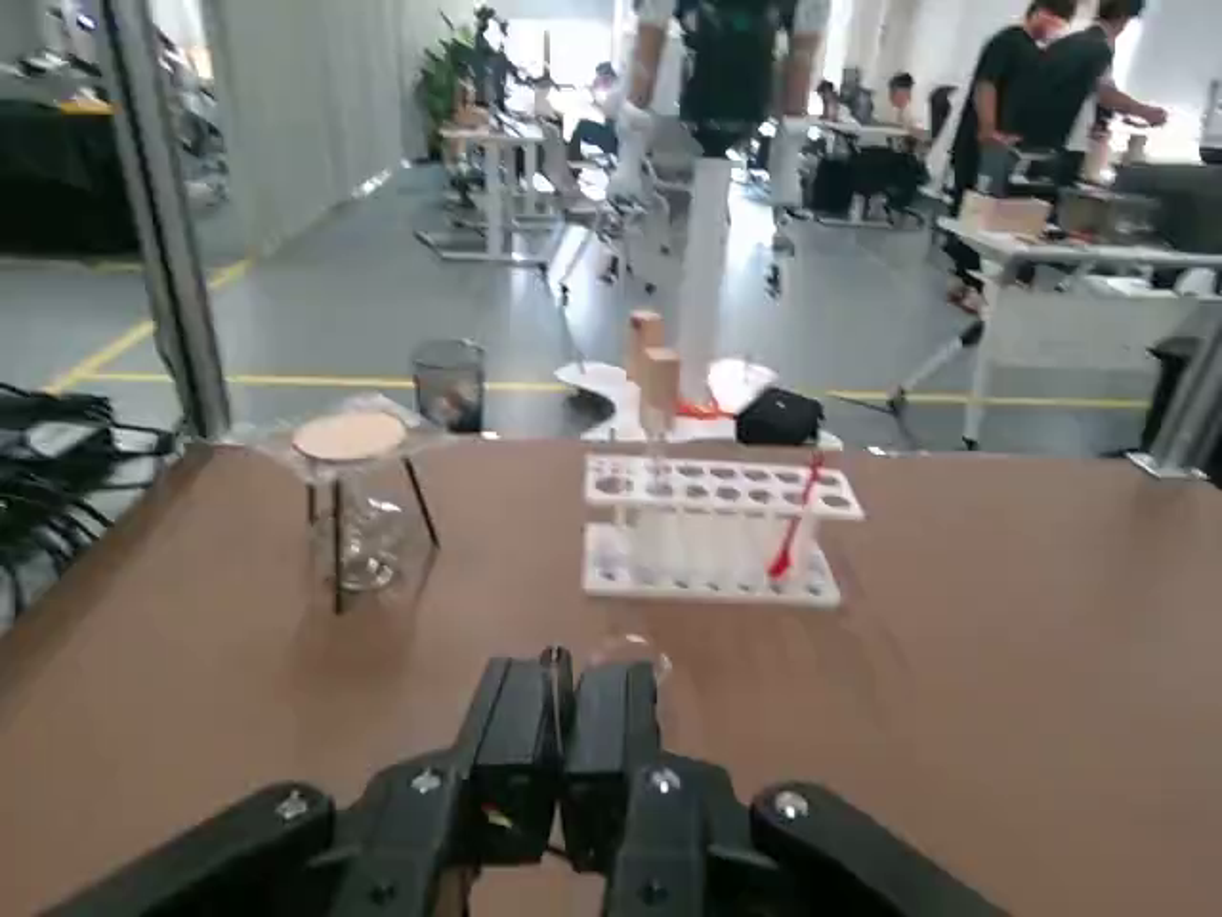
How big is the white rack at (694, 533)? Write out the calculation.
Real span ≈ 21.4 cm
Opposite edges: (588, 524), (815, 535)
Span in the image = √((815 - 588)² + (535 - 524)²) = 227 px
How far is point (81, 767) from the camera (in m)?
0.449
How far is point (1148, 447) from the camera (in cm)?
168.9
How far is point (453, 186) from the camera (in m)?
6.183
